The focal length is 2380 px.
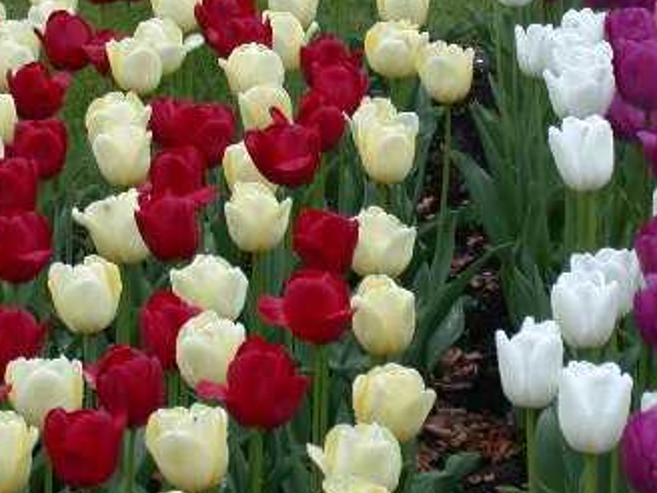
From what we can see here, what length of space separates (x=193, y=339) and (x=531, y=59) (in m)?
1.50

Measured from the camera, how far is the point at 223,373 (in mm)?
2885

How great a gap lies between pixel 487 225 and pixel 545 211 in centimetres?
24

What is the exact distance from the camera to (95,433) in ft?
8.51

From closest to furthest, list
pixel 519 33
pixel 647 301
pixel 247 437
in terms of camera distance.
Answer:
pixel 647 301, pixel 247 437, pixel 519 33

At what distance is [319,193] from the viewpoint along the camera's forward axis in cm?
427

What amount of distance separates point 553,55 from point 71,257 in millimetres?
1064

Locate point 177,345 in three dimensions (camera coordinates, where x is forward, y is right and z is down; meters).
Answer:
(2.91, -0.18, 0.12)

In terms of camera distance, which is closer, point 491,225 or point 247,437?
point 247,437

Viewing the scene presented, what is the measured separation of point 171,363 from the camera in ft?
9.86

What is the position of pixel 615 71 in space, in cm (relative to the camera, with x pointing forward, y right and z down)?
(358, 43, -27)

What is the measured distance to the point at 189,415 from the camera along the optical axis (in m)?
2.63

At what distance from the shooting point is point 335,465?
8.68 ft

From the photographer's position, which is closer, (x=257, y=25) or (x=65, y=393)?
(x=65, y=393)

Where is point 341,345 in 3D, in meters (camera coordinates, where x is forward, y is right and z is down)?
(3.93, 0.02, 0.16)

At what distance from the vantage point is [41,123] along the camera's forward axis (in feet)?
12.2

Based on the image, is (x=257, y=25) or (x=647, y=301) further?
(x=257, y=25)

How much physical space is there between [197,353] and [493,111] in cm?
279

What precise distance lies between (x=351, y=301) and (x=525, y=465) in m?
0.77

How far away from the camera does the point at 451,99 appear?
4324 millimetres

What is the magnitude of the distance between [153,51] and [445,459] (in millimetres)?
902

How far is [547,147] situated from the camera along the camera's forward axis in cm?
453

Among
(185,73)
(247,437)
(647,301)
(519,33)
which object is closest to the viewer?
(647,301)
